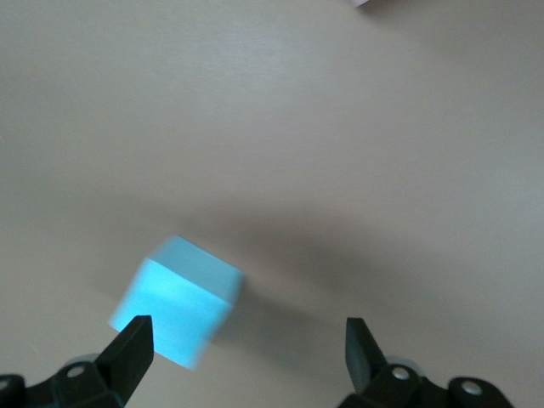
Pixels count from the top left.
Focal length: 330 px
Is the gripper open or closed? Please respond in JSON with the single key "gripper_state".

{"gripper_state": "open"}

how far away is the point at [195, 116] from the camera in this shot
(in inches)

10.2 in

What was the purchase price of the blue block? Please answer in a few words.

Cannot be determined from the photo.

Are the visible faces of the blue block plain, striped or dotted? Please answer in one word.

Plain

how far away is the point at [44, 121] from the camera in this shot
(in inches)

10.4 in

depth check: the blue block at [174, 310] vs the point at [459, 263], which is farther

the point at [459, 263]

